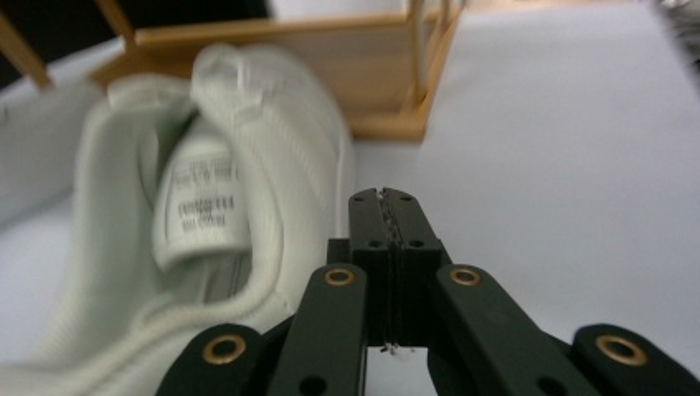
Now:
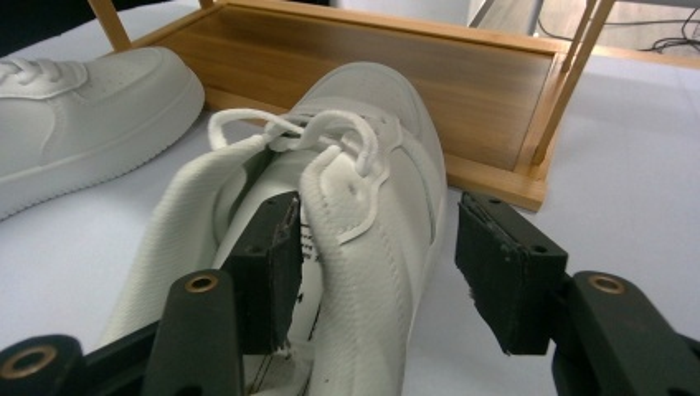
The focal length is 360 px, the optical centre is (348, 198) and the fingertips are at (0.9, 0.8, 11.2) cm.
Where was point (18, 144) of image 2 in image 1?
out of view
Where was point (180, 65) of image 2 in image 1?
[97, 94]
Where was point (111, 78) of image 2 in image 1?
[29, 113]
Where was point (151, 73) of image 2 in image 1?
[64, 103]
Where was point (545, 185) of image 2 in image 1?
[427, 121]
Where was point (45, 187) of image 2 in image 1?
out of view
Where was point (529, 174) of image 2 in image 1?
[412, 113]
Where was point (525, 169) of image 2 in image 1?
[409, 110]
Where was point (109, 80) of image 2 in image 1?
[27, 115]
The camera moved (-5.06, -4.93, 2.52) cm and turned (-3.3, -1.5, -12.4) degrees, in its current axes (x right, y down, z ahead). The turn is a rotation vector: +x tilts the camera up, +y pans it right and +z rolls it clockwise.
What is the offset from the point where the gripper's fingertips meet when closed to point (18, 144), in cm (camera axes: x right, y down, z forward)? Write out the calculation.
In image 1: out of view, so can't triangulate
Depth by eye ≈ 22.7 cm
Right of the camera ≈ -21.0 cm
Down from the camera ≈ -3.5 cm
From the fingertips = (right, down, depth) − fingertips = (-21.0, -3.5, 22.7) − (0.9, 0.8, 11.2) = (-21.9, -4.3, 11.5) cm
If I closed now, would that point be between the fingertips? no
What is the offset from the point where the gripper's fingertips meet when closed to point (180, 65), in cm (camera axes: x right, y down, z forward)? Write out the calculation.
In image 1: (97, 94)
Lens distortion: small
With the camera's turn undone = (97, 94) rotated by (3.3, 1.5, 12.4) degrees = (136, 22)
Shift in x = 136 − 180 = -44 px
Pixels from centre = 136 − 348 = -212 px
Depth = (focal length × move right − pixels from centre × move ahead) / shift = (360 × (-5.06) − (-212) × 2.52) / (-44) = (-1821.6 − (-534.24)) / (-44) = -1287.36 / (-44) = 29.3 cm
Right of the camera ≈ -13.8 cm
Down from the camera ≈ -11.0 cm
From the fingertips = (right, down, depth) − fingertips = (-13.8, -11.0, 29.3) − (0.9, 0.8, 11.2) = (-14.7, -11.8, 18.1) cm
If I closed now, would that point be between the fingertips? no
